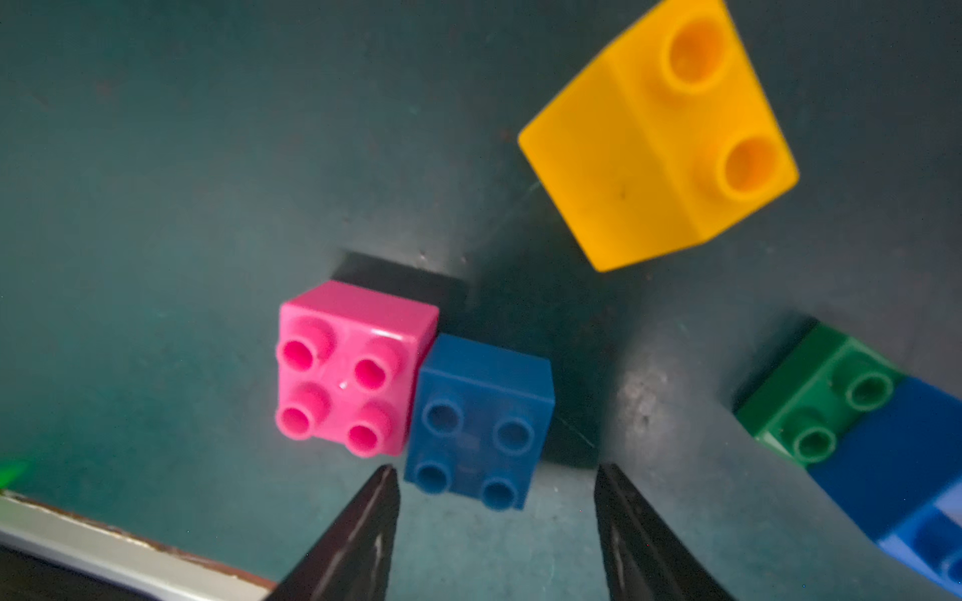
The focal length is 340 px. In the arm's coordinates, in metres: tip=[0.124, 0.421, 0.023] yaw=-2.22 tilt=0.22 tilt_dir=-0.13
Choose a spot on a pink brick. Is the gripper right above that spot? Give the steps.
Pink brick: pixel (354, 369)
Going straight down, the gripper lands at: (492, 456)
Error right in the picture ≈ -0.028 m
Error up in the picture ≈ 0.040 m
Picture right, in the arm's axes = (cos(yaw), sin(yaw)) = (cos(-2.22), sin(-2.22)) = (-0.605, -0.797)
Picture up, in the arm's axes = (-sin(yaw), cos(yaw)) = (0.797, -0.605)
Move = error right × picture right + error up × picture up = -0.028 × (-0.605, -0.797) + 0.040 × (0.797, -0.605) = (0.049, -0.002) m
Target = tip + move = (0.124, 0.421) + (0.049, -0.002) = (0.173, 0.419) m
Length of the move = √(0.049² + (-0.002)²) = 0.049 m
Lined up (within 0.02 m)? 0.049 ≥ 0.02, so no
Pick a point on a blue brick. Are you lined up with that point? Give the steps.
Blue brick: pixel (479, 421)
Going straight down, the gripper lands at: (492, 456)
Error right in the picture ≈ 0.000 m
Error up in the picture ≈ 0.029 m
Picture right, in the arm's axes = (cos(yaw), sin(yaw)) = (cos(-2.22), sin(-2.22)) = (-0.605, -0.797)
Picture up, in the arm's axes = (-sin(yaw), cos(yaw)) = (0.797, -0.605)
Move = error right × picture right + error up × picture up = 0.000 × (-0.605, -0.797) + 0.029 × (0.797, -0.605) = (0.023, -0.018) m
Target = tip + move = (0.124, 0.421) + (0.023, -0.018) = (0.147, 0.403) m
Length of the move = √(0.023² + (-0.018)²) = 0.029 m
Lined up (within 0.02 m)? 0.029 ≥ 0.02, so no
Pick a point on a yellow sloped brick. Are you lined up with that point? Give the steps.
Yellow sloped brick: pixel (656, 140)
Going straight down, the gripper lands at: (492, 456)
Error right in the picture ≈ 0.029 m
Error up in the picture ≈ 0.083 m
Picture right, in the arm's axes = (cos(yaw), sin(yaw)) = (cos(-2.22), sin(-2.22)) = (-0.605, -0.797)
Picture up, in the arm's axes = (-sin(yaw), cos(yaw)) = (0.797, -0.605)
Move = error right × picture right + error up × picture up = 0.029 × (-0.605, -0.797) + 0.083 × (0.797, -0.605) = (0.049, -0.073) m
Target = tip + move = (0.124, 0.421) + (0.049, -0.073) = (0.173, 0.348) m
Length of the move = √(0.049² + (-0.073)²) = 0.088 m
Lined up (within 0.02 m)? 0.088 ≥ 0.02, so no
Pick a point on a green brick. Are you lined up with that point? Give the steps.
Green brick: pixel (822, 410)
Going straight down, the gripper lands at: (492, 456)
Error right in the picture ≈ 0.082 m
Error up in the picture ≈ 0.028 m
Picture right, in the arm's axes = (cos(yaw), sin(yaw)) = (cos(-2.22), sin(-2.22)) = (-0.605, -0.797)
Picture up, in the arm's axes = (-sin(yaw), cos(yaw)) = (0.797, -0.605)
Move = error right × picture right + error up × picture up = 0.082 × (-0.605, -0.797) + 0.028 × (0.797, -0.605) = (-0.027, -0.082) m
Target = tip + move = (0.124, 0.421) + (-0.027, -0.082) = (0.097, 0.339) m
Length of the move = √((-0.027)² + (-0.082)²) = 0.086 m
Lined up (within 0.02 m)? 0.086 ≥ 0.02, so no
